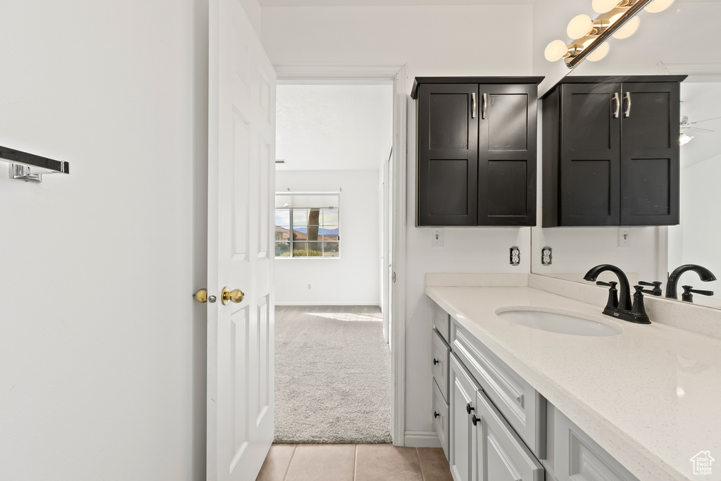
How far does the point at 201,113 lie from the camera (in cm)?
127

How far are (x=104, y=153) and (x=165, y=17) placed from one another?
0.53 metres

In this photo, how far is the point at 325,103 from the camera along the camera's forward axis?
10.6ft

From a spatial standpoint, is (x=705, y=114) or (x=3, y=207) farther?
(x=705, y=114)

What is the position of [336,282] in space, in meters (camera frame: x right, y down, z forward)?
(-0.44, 0.75, 6.15)

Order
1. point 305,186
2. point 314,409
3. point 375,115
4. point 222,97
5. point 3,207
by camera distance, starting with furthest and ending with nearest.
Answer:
point 305,186, point 375,115, point 314,409, point 222,97, point 3,207

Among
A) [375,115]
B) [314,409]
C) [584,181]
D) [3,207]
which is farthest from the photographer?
[375,115]

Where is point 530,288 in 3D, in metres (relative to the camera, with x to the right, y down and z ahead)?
(0.97, 0.27, 1.93)

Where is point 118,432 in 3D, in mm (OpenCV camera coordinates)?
(-599, 476, 841)

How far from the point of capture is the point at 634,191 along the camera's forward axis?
4.23 ft

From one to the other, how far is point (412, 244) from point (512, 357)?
1.16 metres

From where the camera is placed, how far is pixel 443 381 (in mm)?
1658

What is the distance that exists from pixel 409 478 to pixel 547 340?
1187 mm

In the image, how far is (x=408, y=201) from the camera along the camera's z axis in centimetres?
196

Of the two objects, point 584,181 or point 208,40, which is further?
point 584,181

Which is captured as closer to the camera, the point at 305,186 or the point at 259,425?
the point at 259,425

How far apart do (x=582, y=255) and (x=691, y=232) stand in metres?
0.56

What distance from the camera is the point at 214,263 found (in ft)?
3.79

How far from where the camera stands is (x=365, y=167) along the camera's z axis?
592 cm

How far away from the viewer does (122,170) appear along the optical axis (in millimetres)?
851

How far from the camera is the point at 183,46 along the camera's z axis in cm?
114

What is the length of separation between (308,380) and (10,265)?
2455mm

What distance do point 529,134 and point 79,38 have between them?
182 cm
